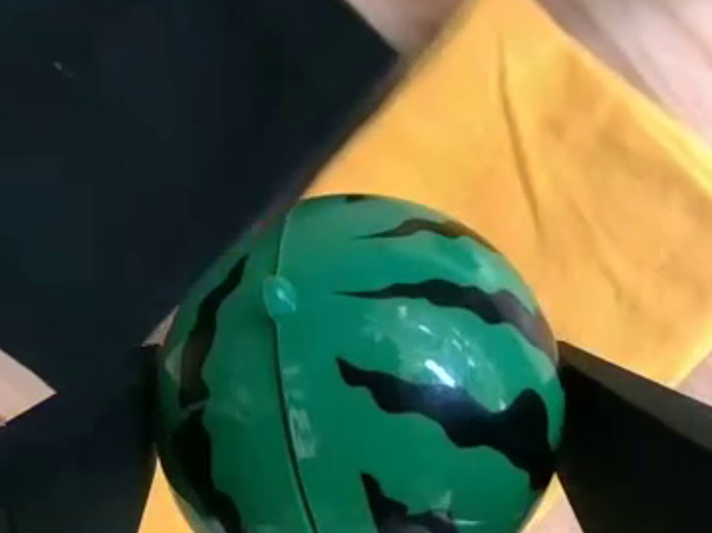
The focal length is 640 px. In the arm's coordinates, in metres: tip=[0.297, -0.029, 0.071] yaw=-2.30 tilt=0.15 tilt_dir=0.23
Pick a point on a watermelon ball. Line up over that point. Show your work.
Watermelon ball: at (359, 401)
Spot straight below the gripper: (358, 369)
Offset right in the image ~ 0.001 m
Offset up in the image ~ 0.011 m (measured in the arm's xy plane; from this camera angle, the point appears below the landing spot)
Image right, in the arm's axes = (cos(yaw), sin(yaw)) = (cos(-2.30), sin(-2.30)) = (-0.666, -0.746)
Image up, in the arm's axes = (-sin(yaw), cos(yaw)) = (0.746, -0.666)
Move = offset right * image right + offset up * image up = 0.001 * (-0.666, -0.746) + 0.011 * (0.746, -0.666) = (0.008, -0.008) m
New position = tip + move = (0.297, -0.029) + (0.008, -0.008) = (0.305, -0.037) m
Length of the move = sqrt(0.008**2 + (-0.008)**2) = 0.011 m
Lined up before the move (within 0.02 m)? 0.011 < 0.02, so yes
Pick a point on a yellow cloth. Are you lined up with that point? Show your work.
Yellow cloth: at (510, 139)
Spot straight below the gripper: (358, 369)
Offset right in the image ~ 0.035 m
Offset up in the image ~ 0.033 m
Image right, in the arm's axes = (cos(yaw), sin(yaw)) = (cos(-2.30), sin(-2.30)) = (-0.666, -0.746)
Image up, in the arm's axes = (-sin(yaw), cos(yaw)) = (0.746, -0.666)
Move = offset right * image right + offset up * image up = 0.035 * (-0.666, -0.746) + 0.033 * (0.746, -0.666) = (0.001, -0.048) m
New position = tip + move = (0.297, -0.029) + (0.001, -0.048) = (0.298, -0.077) m
Length of the move = sqrt(0.001**2 + (-0.048)**2) = 0.048 m
Lined up (within 0.02 m)? 0.048 >= 0.02, so no
